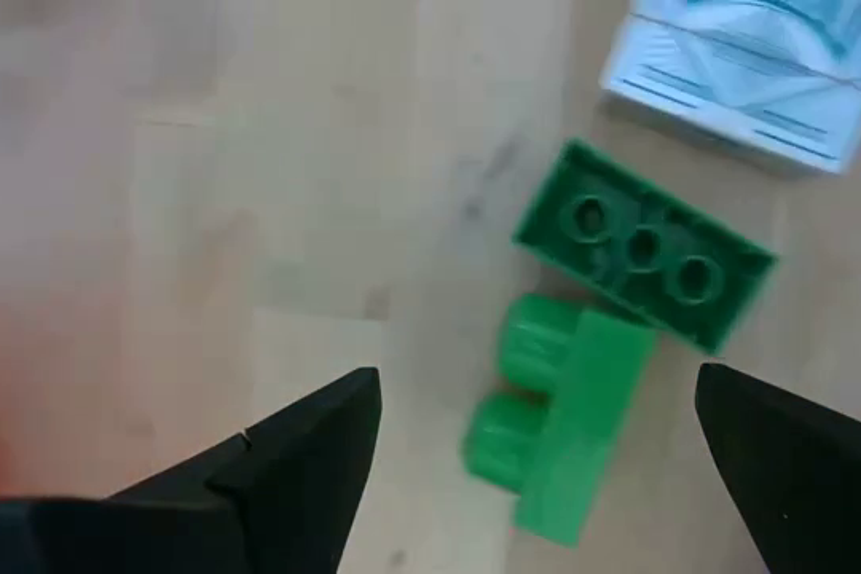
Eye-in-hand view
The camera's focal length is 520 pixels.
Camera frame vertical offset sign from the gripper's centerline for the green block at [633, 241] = up
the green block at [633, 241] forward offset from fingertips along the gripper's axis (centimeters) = 3.7
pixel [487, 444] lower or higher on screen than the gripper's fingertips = lower
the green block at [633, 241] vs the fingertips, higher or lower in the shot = higher
